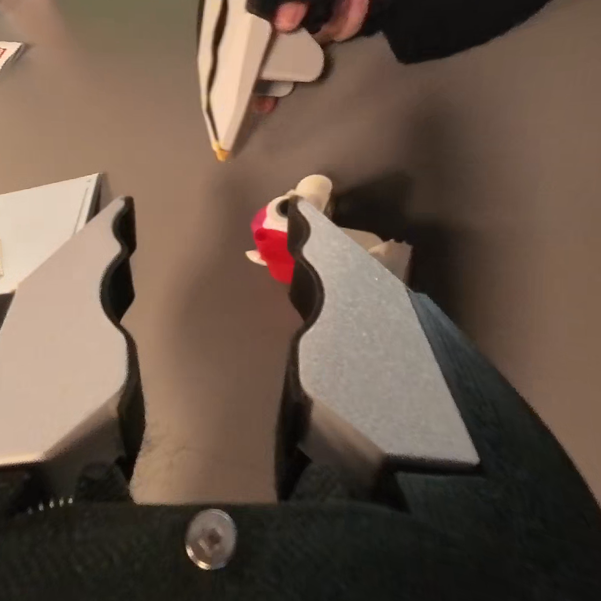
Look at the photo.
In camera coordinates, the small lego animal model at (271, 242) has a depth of 7.4 in.
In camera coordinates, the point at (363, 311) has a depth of 3.7 in.
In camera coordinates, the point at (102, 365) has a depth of 2.9 in.
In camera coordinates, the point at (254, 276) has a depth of 8.0 in.
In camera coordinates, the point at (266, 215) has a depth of 7.5 in.
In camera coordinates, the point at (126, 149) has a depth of 9.9 in.
